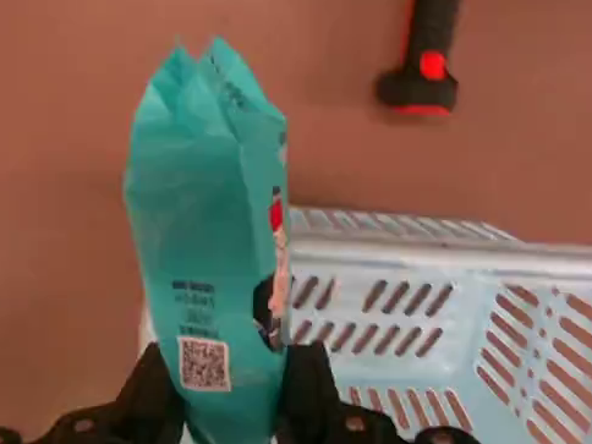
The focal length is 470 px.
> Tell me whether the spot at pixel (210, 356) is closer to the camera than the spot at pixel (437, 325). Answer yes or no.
Yes.
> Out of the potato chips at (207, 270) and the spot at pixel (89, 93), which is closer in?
The potato chips at (207, 270).
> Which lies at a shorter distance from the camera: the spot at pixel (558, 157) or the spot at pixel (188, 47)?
The spot at pixel (188, 47).
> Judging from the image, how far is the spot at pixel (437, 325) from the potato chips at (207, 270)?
16.6 inches.
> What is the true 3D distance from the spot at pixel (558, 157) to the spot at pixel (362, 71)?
7.7 inches.
